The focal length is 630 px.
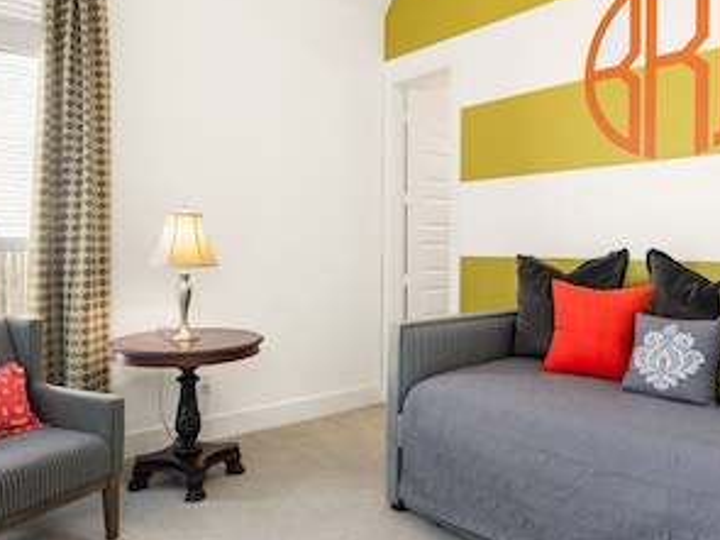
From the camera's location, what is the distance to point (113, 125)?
10.8ft

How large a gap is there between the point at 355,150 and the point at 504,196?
115 cm

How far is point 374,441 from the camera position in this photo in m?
3.59

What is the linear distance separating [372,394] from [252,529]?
6.29 feet

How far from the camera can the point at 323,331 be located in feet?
13.6

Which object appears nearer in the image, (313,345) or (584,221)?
(584,221)

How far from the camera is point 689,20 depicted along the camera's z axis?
2.63 meters

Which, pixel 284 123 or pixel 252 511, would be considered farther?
pixel 284 123

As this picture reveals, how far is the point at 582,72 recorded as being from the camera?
307cm

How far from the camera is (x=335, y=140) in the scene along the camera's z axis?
13.5 ft

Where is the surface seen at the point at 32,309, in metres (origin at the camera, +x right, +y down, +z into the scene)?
(-1.49, 0.17, 3.02)

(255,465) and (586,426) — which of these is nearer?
(586,426)

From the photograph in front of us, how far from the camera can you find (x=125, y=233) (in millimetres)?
3385

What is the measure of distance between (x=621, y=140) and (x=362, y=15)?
209cm

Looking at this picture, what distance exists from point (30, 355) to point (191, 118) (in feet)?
5.14

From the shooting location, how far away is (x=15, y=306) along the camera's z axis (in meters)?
3.13

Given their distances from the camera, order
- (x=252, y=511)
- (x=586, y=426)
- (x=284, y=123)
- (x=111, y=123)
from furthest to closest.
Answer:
(x=284, y=123) → (x=111, y=123) → (x=252, y=511) → (x=586, y=426)

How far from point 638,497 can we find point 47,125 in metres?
2.90

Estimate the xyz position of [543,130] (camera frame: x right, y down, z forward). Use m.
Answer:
(0.99, -0.75, 3.28)

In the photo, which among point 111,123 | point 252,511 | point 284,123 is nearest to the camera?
point 252,511

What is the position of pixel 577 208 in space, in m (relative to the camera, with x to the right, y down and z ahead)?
(1.12, -0.32, 3.13)

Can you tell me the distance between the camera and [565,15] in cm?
314

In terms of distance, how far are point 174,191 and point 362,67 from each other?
156cm
